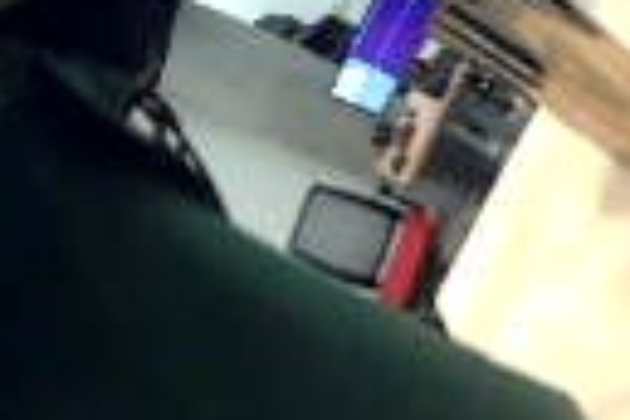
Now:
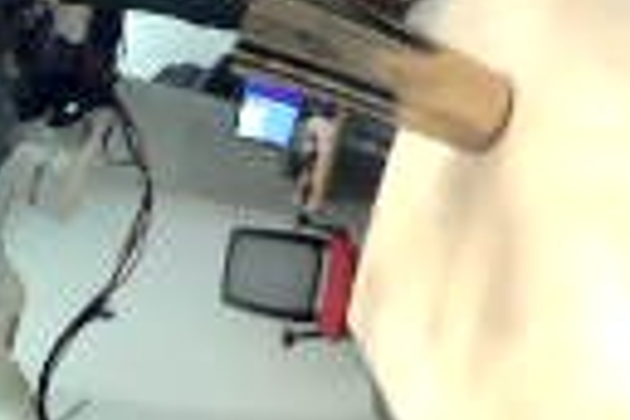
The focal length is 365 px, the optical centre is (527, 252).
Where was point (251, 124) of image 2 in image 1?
[348, 87]
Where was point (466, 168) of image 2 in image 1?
[615, 181]
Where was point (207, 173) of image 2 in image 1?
[294, 125]
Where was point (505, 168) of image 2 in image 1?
out of view
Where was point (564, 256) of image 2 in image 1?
out of view
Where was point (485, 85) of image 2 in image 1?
out of view
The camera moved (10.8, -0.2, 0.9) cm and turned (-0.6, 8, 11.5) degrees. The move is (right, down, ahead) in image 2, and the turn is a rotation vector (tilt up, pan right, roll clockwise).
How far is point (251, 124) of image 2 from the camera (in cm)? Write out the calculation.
Same point in image 1: (348, 87)
Lens distortion: too large to triangulate
Estimated depth ≈ 167.4 cm
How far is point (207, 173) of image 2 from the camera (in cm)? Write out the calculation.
Same point in image 1: (294, 125)
Lens distortion: too large to triangulate
Estimated depth ≈ 181.5 cm
